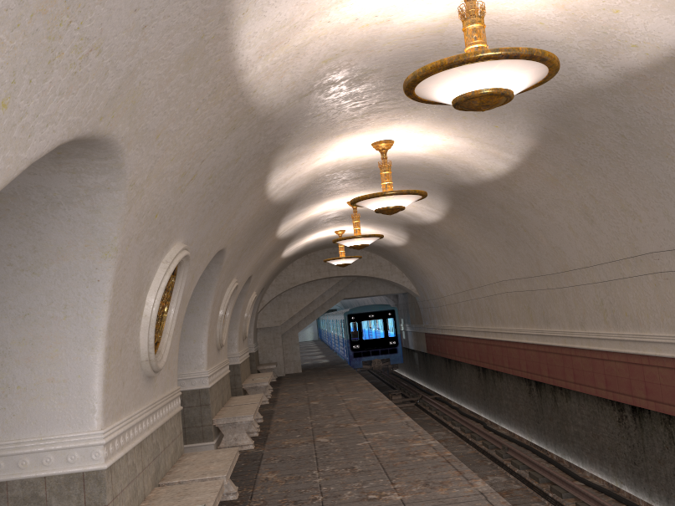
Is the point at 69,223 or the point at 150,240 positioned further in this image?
the point at 150,240

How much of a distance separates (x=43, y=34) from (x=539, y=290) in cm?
1086

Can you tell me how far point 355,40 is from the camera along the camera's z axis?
5.64 meters

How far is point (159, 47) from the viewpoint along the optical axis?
3.62 m

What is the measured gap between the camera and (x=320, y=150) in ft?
29.9

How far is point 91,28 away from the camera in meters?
2.92

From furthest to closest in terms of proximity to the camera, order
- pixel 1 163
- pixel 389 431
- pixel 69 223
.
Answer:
1. pixel 389 431
2. pixel 69 223
3. pixel 1 163

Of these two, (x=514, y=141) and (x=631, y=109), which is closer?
(x=631, y=109)

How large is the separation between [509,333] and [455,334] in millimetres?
5173

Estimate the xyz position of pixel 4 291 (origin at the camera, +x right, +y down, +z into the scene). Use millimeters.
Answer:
(-2190, 252, 4936)

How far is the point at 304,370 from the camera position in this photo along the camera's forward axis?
2700 centimetres

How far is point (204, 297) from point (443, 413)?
1026 cm

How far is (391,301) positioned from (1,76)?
28.7 meters

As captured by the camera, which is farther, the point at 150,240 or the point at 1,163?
the point at 150,240

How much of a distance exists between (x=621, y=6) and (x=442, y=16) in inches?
50.3

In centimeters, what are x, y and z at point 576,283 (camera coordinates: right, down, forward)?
(348, 45, 1074)

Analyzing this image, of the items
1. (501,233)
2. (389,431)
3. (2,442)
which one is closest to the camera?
(2,442)

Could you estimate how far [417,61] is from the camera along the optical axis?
21.6 ft

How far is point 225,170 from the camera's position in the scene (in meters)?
6.73

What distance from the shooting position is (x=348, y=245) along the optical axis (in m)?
14.3

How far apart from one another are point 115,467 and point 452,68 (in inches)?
142

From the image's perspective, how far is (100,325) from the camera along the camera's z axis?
16.7 feet

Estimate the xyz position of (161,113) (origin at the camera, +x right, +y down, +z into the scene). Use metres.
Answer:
(-1.01, -0.81, 4.28)
